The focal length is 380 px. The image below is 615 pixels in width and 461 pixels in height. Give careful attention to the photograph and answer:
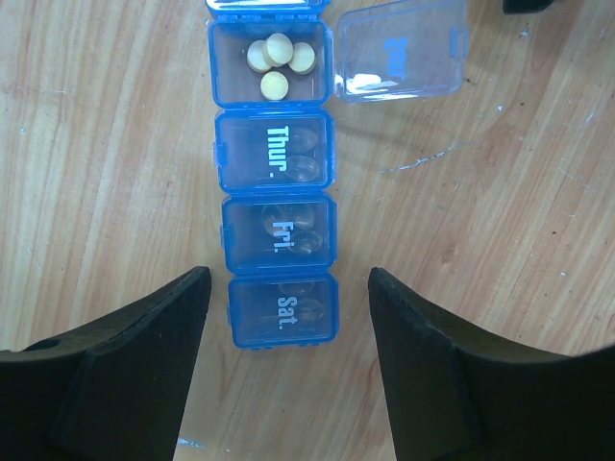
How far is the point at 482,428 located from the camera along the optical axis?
0.060 m

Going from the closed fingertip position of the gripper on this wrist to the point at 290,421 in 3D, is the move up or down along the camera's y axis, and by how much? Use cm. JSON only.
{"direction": "down", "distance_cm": 6.9}

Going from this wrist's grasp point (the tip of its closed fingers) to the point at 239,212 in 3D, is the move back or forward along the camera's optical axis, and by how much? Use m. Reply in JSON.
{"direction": "back", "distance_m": 0.022}

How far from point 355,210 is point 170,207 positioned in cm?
7.4

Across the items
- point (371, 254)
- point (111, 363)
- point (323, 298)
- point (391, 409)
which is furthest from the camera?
point (371, 254)

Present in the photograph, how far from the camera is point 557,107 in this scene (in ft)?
0.506

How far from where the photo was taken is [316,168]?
0.419ft

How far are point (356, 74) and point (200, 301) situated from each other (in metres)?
0.096

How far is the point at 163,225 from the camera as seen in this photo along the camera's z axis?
14.8 cm

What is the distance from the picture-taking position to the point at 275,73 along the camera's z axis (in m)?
0.133

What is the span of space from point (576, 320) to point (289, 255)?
0.474 ft

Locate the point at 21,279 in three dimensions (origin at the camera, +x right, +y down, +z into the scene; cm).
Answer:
(-11.2, 2.1, 14.7)

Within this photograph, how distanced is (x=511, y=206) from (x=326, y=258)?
8.9 centimetres

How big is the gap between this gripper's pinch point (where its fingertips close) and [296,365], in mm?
45

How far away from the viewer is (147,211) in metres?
0.147

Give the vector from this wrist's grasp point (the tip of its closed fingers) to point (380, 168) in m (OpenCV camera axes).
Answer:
(0.037, -0.044, 0.003)

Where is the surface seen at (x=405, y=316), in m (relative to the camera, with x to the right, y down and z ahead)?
(0.026, 0.023, 0.096)

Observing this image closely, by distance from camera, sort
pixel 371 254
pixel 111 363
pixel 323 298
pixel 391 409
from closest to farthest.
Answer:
pixel 111 363, pixel 391 409, pixel 323 298, pixel 371 254

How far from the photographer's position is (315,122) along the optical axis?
0.125 metres

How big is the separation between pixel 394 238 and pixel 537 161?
70 millimetres

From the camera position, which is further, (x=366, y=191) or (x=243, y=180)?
(x=366, y=191)

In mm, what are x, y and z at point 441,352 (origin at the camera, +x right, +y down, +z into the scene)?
(26, 24, 71)

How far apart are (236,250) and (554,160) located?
13.9cm

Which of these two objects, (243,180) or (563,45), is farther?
(563,45)

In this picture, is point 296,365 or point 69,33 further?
point 296,365

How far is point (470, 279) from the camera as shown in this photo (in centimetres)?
16.6

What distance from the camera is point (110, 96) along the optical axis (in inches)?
5.41
